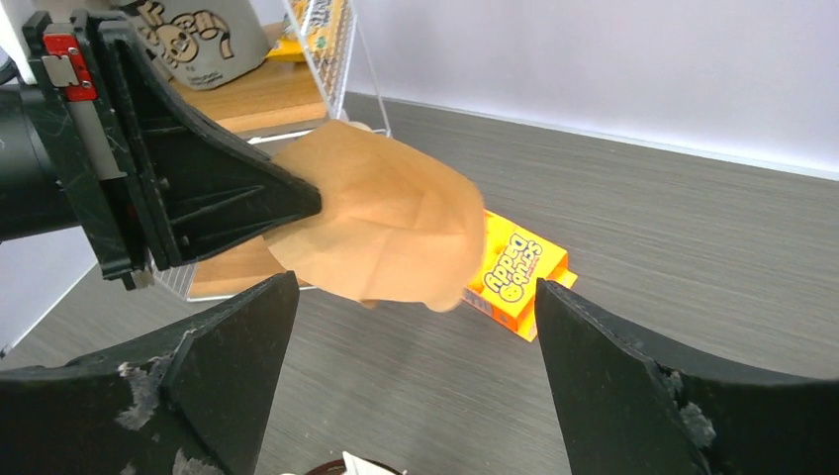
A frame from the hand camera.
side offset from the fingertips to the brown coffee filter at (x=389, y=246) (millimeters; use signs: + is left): 13
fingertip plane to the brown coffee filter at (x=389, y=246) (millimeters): 52
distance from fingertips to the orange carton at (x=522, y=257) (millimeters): 357
